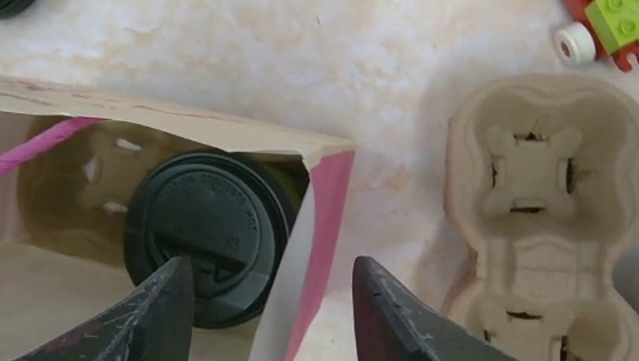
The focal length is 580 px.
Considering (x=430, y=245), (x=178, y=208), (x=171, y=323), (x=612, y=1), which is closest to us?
(x=171, y=323)

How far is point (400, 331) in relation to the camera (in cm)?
9.5

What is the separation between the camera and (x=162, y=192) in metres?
0.279

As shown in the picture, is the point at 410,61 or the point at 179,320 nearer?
the point at 179,320

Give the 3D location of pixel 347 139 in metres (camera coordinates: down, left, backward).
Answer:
(-0.029, -0.019, -0.408)

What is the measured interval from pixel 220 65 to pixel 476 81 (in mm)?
181

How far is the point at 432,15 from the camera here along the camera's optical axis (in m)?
0.407

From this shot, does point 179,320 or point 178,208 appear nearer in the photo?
point 179,320

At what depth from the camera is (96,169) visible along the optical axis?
41.2cm

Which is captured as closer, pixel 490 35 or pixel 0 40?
pixel 490 35

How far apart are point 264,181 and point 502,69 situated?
21.1 cm

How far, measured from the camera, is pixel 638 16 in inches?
13.73

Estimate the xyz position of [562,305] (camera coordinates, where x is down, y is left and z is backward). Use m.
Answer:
(0.075, -0.145, -0.353)

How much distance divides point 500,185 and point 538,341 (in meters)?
0.098

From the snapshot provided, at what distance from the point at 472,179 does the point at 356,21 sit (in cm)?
15.1

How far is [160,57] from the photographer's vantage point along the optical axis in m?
0.423

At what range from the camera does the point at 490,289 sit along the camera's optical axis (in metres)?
0.327

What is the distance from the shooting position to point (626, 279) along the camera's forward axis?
364 millimetres

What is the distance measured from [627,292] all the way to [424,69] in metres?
0.190

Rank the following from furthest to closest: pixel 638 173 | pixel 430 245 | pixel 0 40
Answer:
pixel 0 40 → pixel 430 245 → pixel 638 173

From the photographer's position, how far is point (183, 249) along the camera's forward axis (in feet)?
0.913

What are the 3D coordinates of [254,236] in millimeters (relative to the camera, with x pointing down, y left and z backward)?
(26, 31, -268)
